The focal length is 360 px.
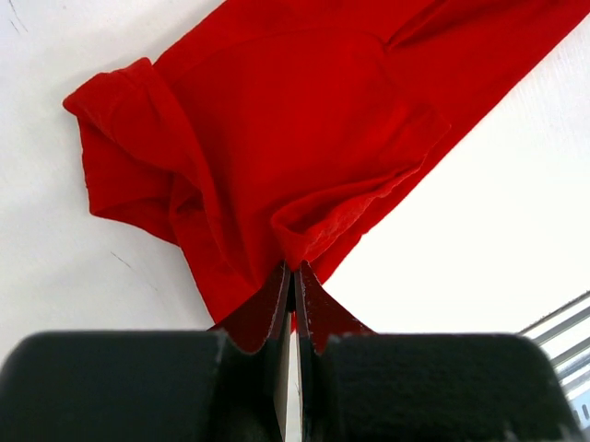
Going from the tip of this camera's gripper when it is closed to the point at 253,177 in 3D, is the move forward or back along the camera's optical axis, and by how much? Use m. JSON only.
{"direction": "forward", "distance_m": 0.051}

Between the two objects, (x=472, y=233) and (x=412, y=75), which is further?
(x=472, y=233)

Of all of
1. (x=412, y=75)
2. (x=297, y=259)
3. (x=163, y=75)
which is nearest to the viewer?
(x=297, y=259)

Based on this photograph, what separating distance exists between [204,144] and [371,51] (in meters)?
0.130

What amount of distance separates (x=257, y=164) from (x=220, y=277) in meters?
0.079

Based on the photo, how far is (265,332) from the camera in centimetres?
7.6

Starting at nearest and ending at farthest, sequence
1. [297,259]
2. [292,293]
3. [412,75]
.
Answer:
[292,293]
[297,259]
[412,75]

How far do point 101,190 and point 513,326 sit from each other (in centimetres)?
34.8

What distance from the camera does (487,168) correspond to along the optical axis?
29.3cm

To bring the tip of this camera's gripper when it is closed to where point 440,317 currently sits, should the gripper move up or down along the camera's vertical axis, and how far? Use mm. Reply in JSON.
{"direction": "down", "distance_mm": 59}

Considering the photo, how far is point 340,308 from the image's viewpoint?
9.4 cm

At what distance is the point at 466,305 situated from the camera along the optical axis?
1.009ft

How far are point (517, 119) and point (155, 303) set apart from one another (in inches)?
12.50

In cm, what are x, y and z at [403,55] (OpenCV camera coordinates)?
(7.4, -11.9, 25.0)

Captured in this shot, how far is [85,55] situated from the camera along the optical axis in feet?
0.751

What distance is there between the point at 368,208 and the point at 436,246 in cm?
7.7

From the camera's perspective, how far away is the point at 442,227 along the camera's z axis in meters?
0.293

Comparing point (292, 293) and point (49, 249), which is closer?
point (292, 293)

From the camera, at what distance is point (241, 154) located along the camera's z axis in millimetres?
206

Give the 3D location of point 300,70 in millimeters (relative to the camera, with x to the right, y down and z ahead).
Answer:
(3, -98, 226)

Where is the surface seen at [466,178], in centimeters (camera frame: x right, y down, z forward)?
(13.7, -3.9, 29.0)

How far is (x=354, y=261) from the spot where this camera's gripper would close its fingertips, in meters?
0.141

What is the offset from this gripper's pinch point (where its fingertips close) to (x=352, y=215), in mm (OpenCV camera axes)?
(36, -24, 71)

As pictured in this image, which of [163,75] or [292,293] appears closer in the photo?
[292,293]

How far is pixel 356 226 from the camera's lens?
260 mm

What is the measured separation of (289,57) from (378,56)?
0.064 meters

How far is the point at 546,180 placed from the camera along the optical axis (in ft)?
0.998
